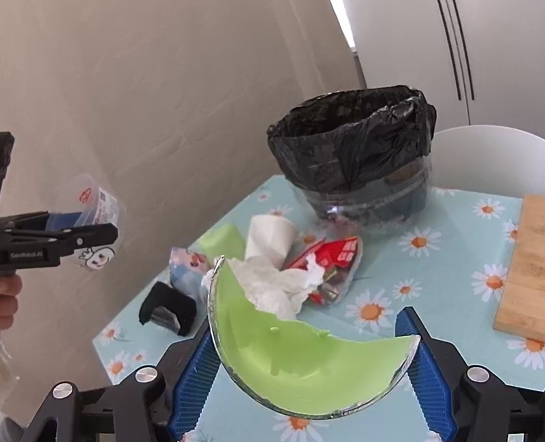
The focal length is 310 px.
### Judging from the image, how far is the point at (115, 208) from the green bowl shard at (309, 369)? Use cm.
A string stretched from the point at (115, 208) to the green bowl shard at (309, 369) would measure 23.0 centimeters.

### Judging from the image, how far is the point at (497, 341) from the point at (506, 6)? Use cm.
A string stretched from the point at (497, 341) to the point at (506, 6) would measure 123.6 centimeters.

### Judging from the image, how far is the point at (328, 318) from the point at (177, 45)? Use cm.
A string stretched from the point at (328, 318) to the point at (177, 45) would measure 82.6 centimeters.

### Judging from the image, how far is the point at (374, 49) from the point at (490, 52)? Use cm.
A string stretched from the point at (374, 49) to the point at (490, 52) would measure 54.4 centimeters.

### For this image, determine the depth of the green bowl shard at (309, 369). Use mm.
The green bowl shard at (309, 369) has a depth from the camera of 109 millimeters.

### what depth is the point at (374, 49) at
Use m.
The depth of the point at (374, 49) is 1.239 meters.

